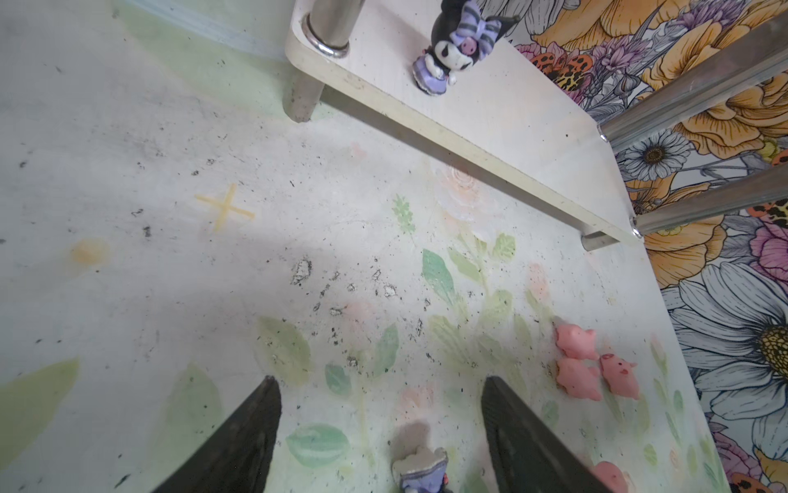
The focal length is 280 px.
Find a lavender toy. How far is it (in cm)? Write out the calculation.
Position in the image: (420, 469)
Edges: (392, 469), (446, 469)
Size in the image = 446 − 392 = 54 px
Actual size ≈ 3.3 cm
Distance from the camera = focal length × actual size / size in the image = 280 × 3.3 / 54 = 17.1 cm
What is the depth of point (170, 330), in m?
0.139
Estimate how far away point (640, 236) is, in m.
0.383
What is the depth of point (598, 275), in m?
0.433
